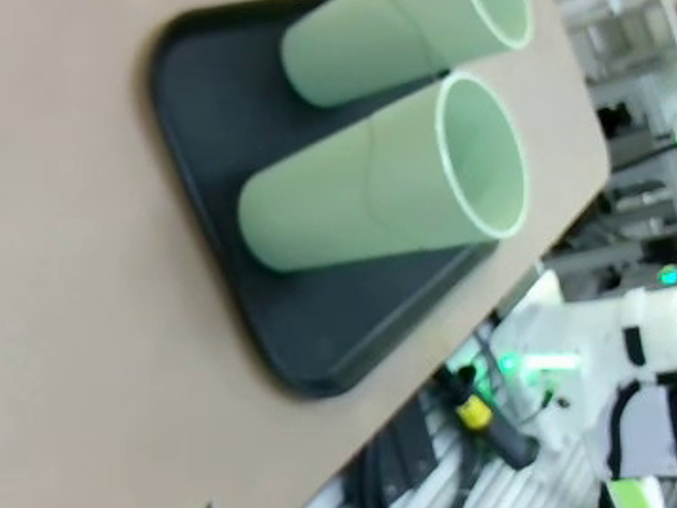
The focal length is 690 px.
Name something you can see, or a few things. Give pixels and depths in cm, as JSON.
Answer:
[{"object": "green cups", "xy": [384, 175], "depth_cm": 33.5}]

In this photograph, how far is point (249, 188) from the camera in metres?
0.420

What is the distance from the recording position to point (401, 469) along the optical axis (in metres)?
0.695

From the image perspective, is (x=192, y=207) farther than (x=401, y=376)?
No

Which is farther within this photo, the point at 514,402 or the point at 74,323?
the point at 514,402

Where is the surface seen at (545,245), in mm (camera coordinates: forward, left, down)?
(734, -225, -10)

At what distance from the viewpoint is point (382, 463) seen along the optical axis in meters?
0.676

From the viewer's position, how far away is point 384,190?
33.8 centimetres

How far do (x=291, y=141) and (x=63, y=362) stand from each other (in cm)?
22.3

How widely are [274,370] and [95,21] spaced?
0.758 ft

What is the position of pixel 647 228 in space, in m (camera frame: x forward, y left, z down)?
(2.466, -1.179, -0.100)

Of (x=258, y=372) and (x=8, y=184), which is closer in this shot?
(x=8, y=184)

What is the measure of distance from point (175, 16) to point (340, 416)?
0.925ft

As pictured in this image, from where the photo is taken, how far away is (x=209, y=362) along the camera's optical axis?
0.388 m

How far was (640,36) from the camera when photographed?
2.808 m

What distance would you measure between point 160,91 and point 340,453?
0.257 metres

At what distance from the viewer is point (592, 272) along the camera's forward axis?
2.727 metres

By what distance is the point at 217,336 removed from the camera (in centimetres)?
39.6
